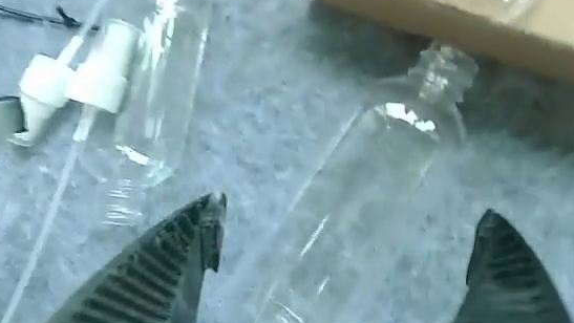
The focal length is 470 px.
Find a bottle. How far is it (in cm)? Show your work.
Position in the image: (299, 291)
Endpoints: (318, 172), (408, 231)
Size in pixels = √((408 − 318)² + (231 − 172)²) = 108 px
True size ≈ 3.9 cm
Distance = focal length × true size ÷ size in pixels = 470 × 3.9 ÷ 108 = 17.0 cm
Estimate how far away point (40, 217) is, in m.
0.225
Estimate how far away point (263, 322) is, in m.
0.178
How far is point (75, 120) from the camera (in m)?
0.232
